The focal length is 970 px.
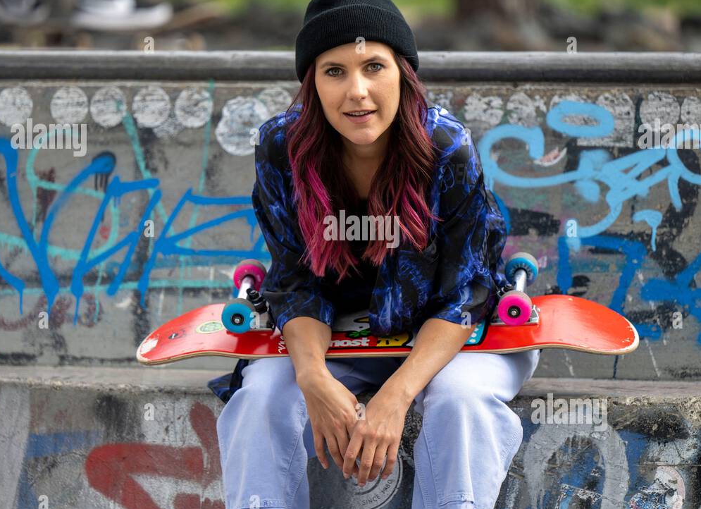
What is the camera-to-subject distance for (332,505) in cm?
337

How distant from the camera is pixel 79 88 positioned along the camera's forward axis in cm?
409

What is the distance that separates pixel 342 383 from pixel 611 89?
1.71 m

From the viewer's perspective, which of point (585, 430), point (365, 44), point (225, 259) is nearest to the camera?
point (365, 44)

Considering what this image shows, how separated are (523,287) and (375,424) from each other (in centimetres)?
90

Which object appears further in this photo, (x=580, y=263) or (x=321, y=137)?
(x=580, y=263)

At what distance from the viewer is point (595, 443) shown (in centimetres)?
340

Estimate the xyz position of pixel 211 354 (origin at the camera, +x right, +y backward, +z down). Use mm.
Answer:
(-451, -3155, 325)

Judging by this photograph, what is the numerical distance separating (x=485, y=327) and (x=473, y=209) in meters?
0.43

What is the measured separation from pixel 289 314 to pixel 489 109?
141 cm

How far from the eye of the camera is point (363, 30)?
110 inches

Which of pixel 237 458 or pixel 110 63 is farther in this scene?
pixel 110 63

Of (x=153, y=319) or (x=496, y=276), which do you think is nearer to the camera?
(x=496, y=276)

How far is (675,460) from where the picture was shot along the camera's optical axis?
3398mm

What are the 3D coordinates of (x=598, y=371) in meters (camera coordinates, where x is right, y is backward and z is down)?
(0.99, -3.86, 0.47)

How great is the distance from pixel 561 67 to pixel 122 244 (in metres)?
1.93

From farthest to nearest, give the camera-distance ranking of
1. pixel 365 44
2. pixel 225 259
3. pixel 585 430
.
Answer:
1. pixel 225 259
2. pixel 585 430
3. pixel 365 44

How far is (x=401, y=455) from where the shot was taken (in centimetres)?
333

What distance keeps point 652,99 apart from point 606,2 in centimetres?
1069

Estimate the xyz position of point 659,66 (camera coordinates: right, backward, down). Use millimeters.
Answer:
(1230, -3870, -747)

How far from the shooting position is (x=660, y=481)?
340 cm

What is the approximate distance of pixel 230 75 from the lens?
4059 millimetres

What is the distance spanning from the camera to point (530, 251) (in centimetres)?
393
